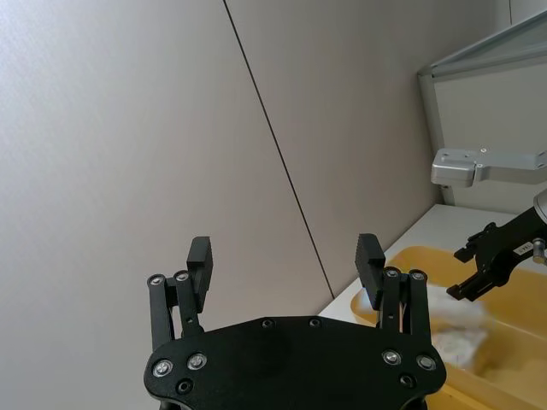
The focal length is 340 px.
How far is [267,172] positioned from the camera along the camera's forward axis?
59.3 cm

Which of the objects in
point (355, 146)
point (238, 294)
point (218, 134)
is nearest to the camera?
point (218, 134)

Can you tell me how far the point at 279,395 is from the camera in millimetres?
100

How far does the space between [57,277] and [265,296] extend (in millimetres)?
349

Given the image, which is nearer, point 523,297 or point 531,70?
point 523,297

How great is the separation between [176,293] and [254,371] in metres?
0.06

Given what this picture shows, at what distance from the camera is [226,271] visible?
0.57m

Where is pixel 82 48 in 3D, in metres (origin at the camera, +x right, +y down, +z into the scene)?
(-0.230, -0.192, 0.403)

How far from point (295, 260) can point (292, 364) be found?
0.56 m

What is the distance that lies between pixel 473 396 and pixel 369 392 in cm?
40.0

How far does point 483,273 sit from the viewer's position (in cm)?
38.2

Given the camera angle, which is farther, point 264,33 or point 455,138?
point 455,138

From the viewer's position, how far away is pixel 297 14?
57.0 cm

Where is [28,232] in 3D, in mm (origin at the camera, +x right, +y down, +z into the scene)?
(-289, 31, 394)

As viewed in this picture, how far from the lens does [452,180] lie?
36.4 cm

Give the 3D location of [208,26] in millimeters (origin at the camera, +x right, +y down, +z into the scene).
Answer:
(-94, -262, 488)

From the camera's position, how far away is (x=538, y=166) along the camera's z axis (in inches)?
12.82

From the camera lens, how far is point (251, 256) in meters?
0.60

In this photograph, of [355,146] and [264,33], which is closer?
[264,33]

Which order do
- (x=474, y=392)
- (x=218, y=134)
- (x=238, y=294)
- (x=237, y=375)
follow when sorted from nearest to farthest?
(x=237, y=375) → (x=474, y=392) → (x=218, y=134) → (x=238, y=294)

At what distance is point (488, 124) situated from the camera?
2.320 feet

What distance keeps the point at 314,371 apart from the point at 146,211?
16.45 inches

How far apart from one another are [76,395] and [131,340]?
0.09 m
